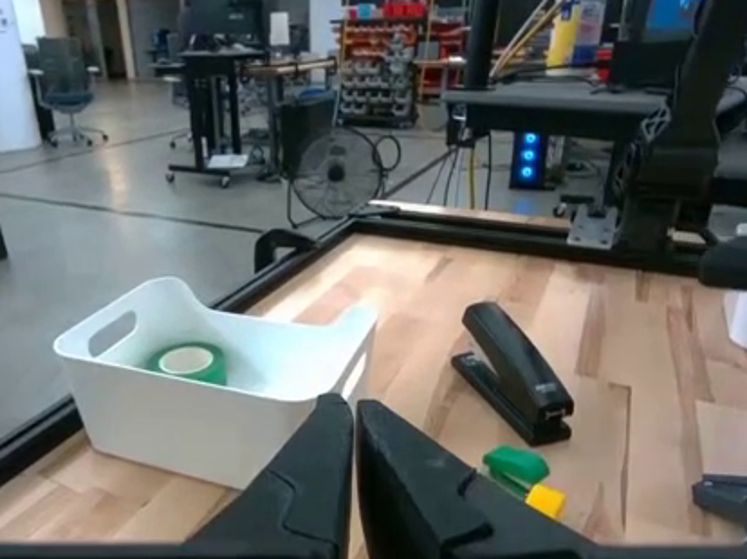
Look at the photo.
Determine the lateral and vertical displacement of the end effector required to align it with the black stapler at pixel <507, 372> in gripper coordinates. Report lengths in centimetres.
Right by 14.2 cm / down by 12.7 cm.
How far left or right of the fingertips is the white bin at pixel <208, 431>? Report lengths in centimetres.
Left by 6.6 cm.
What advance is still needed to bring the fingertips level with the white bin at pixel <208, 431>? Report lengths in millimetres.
Around 211 mm.
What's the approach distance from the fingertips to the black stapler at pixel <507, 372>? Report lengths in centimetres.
Around 29.3 cm.
